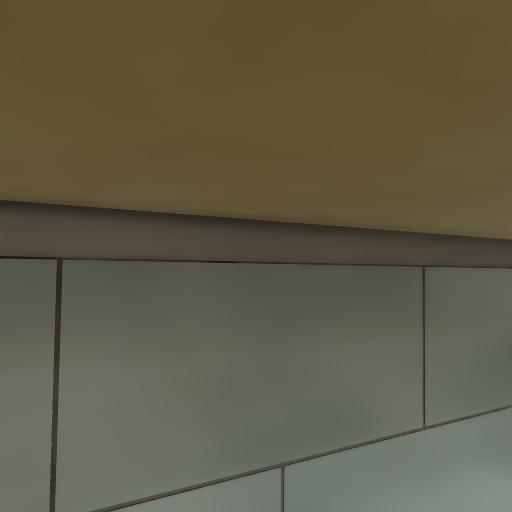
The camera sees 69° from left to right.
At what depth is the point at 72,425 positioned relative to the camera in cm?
14.2

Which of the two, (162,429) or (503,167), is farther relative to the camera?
(162,429)

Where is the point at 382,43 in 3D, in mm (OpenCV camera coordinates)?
(13, -22, 38)

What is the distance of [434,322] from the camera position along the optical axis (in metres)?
0.23

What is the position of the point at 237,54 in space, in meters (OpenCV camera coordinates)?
(-0.002, -0.022, 0.041)

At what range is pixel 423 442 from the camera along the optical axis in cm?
22.6

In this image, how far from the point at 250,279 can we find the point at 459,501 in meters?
0.21

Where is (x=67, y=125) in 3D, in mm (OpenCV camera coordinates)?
(-31, -22, 62)

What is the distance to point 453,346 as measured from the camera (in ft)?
0.79

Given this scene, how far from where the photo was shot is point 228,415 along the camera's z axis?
17.0 cm

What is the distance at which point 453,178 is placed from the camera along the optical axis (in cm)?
9.4

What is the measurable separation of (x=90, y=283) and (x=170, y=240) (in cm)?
3.7

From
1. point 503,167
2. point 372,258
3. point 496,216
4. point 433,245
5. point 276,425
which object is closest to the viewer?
point 503,167

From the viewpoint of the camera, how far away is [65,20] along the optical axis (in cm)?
3.5

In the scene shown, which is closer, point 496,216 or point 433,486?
point 496,216

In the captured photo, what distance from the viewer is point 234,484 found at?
0.17 m

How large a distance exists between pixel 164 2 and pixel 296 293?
6.44 inches

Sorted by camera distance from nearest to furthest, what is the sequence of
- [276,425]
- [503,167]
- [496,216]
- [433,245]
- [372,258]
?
[503,167], [496,216], [276,425], [372,258], [433,245]

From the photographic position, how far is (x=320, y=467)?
19.2 cm

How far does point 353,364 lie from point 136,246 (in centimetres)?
13.1

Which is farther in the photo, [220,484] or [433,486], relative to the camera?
[433,486]

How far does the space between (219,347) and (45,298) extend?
0.07 meters

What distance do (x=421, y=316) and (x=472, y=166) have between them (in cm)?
16.5
